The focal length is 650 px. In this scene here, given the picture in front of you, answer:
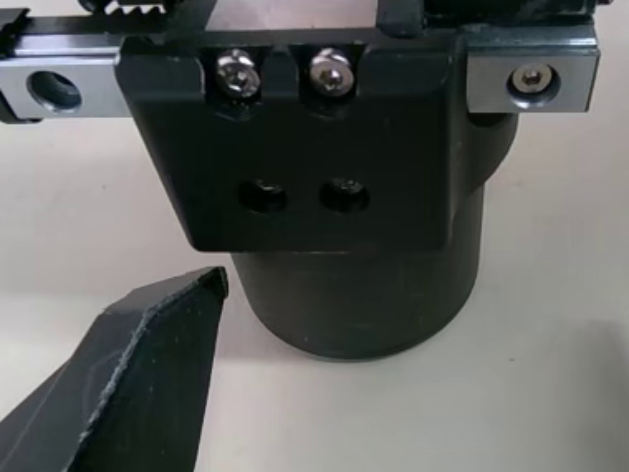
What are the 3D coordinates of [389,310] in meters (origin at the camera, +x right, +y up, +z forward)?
(0.012, -0.012, 0.105)

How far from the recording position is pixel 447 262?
101 mm

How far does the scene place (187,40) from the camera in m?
0.071

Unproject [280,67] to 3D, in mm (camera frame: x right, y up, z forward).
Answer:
(-3, 17, 68)

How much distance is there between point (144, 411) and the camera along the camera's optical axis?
72 mm

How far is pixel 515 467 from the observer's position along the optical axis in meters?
0.101

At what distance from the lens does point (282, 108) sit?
0.229 feet

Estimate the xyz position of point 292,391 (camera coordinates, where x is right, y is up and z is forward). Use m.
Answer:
(-0.004, -0.028, 0.116)

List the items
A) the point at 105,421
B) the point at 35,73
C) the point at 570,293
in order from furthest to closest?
the point at 570,293 → the point at 35,73 → the point at 105,421

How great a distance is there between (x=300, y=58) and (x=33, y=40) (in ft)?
0.125

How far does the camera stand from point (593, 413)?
0.341 feet

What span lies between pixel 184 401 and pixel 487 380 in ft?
0.177

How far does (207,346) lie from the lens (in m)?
0.096

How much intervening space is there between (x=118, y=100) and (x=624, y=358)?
9.2 centimetres

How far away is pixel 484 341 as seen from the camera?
117mm

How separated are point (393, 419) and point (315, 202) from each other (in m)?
0.049

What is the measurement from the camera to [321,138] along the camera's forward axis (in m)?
0.072

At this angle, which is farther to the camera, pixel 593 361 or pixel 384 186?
pixel 593 361

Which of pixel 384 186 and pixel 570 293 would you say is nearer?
pixel 384 186

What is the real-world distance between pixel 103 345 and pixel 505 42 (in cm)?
5.4

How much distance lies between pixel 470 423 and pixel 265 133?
2.51 inches

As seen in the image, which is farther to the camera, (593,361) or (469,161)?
(593,361)

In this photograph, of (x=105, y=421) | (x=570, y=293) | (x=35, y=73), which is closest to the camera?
(x=105, y=421)
